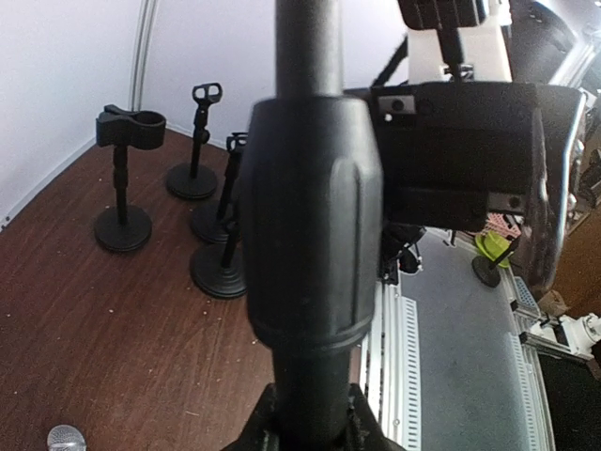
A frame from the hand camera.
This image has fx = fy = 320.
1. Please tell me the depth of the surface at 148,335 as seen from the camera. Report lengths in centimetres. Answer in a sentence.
Measured from the camera, the surface at 148,335 is 41.3 cm away.
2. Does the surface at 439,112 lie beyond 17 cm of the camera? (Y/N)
N
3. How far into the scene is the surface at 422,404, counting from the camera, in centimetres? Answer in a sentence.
In this image, the depth of the surface at 422,404 is roughly 49.1 cm.
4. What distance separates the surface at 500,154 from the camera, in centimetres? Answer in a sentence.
In this image, the depth of the surface at 500,154 is roughly 11.3 cm.
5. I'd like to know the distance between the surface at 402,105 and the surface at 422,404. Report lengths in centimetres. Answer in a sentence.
The segment joining the surface at 402,105 and the surface at 422,404 has a length of 53.6 cm.
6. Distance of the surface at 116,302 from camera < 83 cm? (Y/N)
Y
